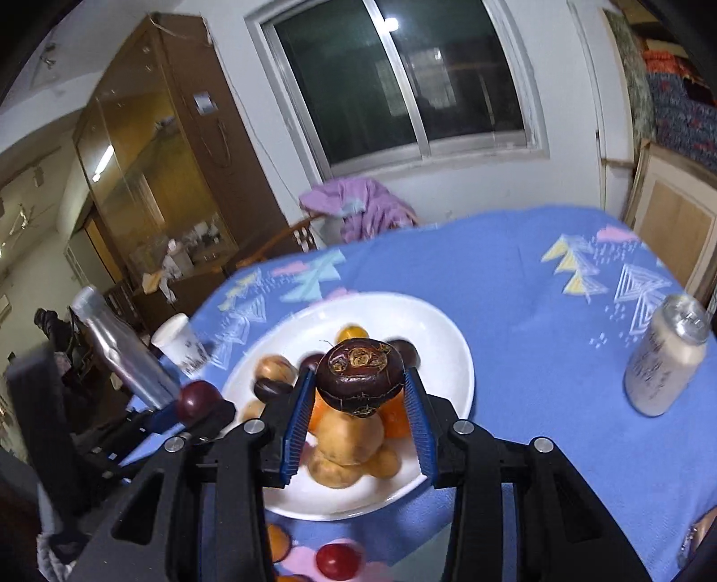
Of the two, the surface at x=372, y=250 and the surface at x=182, y=141, the farther is the surface at x=182, y=141.
The surface at x=282, y=121 and the surface at x=372, y=250 sit about 1.102 metres from each other.
For the surface at x=377, y=219 versus the surface at x=305, y=347, the deeper object is the surface at x=377, y=219.
As the crow flies, the surface at x=395, y=249 to the surface at x=448, y=485 is 0.432 metres.
Seen from the camera, the surface at x=282, y=121 lies at a depth of 1.111 metres.
The surface at x=395, y=249 has a depth from the camera of 0.467 metres.
The surface at x=448, y=485 appears at a camera distance of 0.063 metres.
